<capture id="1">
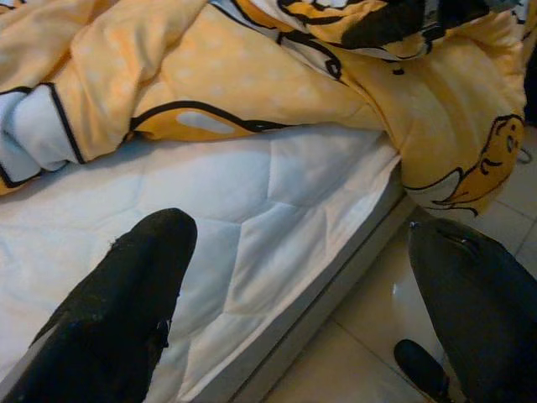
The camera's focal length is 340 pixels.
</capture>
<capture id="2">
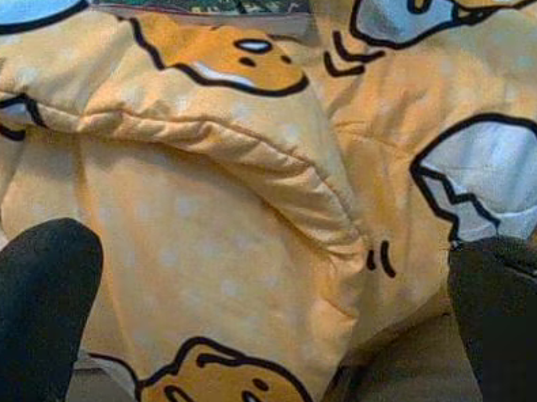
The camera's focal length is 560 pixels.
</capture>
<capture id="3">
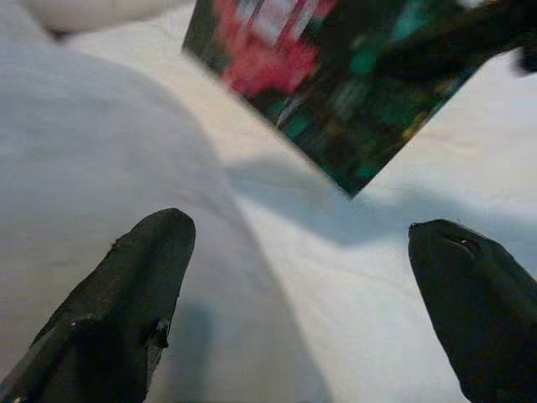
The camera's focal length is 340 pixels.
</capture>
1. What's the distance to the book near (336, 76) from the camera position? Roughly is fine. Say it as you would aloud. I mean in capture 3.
Twenty-five centimetres.
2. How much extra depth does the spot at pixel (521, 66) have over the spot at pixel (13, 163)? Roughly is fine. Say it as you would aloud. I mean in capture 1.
Nineteen centimetres.
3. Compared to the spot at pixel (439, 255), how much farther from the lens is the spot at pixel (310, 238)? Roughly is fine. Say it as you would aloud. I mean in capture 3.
Twenty-six centimetres.
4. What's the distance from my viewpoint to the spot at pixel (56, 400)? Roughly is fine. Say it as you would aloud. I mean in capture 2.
Eight centimetres.
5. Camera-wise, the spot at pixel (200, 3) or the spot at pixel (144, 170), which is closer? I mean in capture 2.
The spot at pixel (144, 170).
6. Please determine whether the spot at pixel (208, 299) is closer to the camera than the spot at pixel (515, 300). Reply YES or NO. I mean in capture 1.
NO.
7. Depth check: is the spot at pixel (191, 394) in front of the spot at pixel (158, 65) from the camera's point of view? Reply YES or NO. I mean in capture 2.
NO.
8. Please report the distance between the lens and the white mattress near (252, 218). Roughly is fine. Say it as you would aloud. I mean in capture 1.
Thirty-two centimetres.
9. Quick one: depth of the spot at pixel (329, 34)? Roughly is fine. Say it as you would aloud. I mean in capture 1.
Twenty-nine centimetres.
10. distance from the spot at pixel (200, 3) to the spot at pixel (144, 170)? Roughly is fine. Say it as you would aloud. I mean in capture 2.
Thirteen centimetres.
